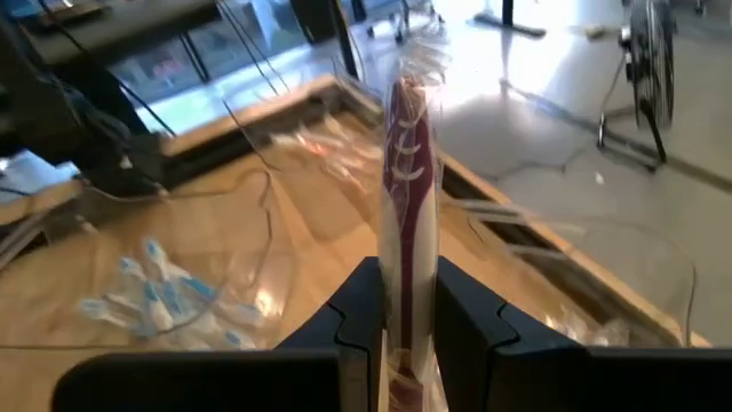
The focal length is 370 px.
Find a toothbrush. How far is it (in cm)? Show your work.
Pixel: (407, 234)
Edges: (379, 243), (437, 243)
Span in the image = 437 − 379 = 58 px
Real span ≈ 1.4 cm
Depth = focal length × real span ÷ span in the image = 370 × 1.4 ÷ 58 = 8.9 cm
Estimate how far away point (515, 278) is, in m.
0.323
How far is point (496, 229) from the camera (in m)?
0.365
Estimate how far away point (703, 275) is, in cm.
116.8
